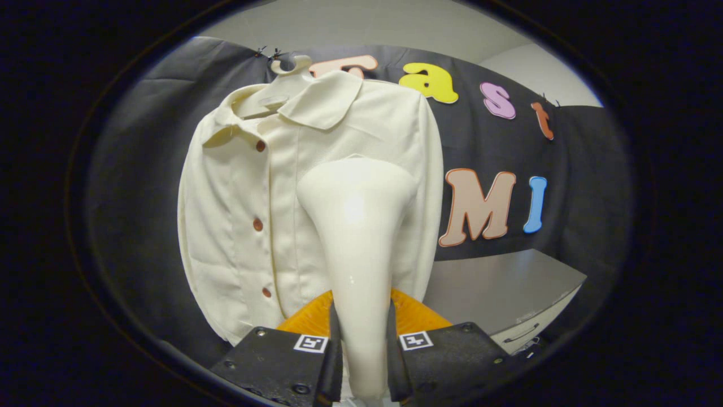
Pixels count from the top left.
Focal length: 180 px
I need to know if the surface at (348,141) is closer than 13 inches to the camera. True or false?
true

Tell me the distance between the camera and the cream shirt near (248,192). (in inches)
7.1

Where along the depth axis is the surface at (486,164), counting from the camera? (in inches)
21.9

